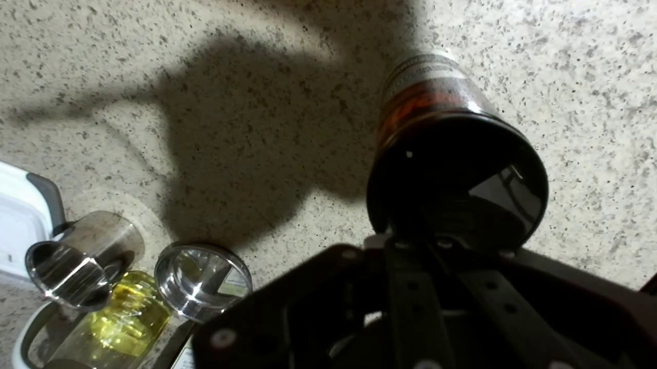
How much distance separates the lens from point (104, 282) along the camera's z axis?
17.55 inches

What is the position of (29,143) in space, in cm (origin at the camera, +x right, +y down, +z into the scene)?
(-36.1, -5.0, 45.0)

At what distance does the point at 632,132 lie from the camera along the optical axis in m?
0.345

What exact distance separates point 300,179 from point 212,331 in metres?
0.334

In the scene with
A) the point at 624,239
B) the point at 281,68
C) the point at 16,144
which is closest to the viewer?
the point at 281,68

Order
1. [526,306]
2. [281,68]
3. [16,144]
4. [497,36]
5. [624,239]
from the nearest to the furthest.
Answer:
[526,306] → [497,36] → [281,68] → [624,239] → [16,144]

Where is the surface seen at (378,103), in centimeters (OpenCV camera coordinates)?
(4.5, -8.0, 36.7)

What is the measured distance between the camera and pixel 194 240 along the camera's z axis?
0.482 meters

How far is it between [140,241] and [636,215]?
0.569 m

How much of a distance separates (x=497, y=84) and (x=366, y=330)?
317 mm

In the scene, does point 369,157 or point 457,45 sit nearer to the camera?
point 457,45

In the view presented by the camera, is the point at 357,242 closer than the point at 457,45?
No

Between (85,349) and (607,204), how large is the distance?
1.931 feet

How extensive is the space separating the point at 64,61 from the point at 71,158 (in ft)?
0.382

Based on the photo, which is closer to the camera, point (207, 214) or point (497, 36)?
point (497, 36)

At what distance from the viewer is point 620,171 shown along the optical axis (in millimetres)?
363

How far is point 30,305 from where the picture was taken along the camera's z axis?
0.517 metres

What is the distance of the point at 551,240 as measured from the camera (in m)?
0.407

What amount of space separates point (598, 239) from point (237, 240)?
1.330ft

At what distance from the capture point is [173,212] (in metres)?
0.467

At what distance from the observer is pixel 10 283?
53.5 cm

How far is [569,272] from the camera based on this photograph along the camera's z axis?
0.110 m

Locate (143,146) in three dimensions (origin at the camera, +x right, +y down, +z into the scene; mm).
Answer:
(-213, -44, 428)
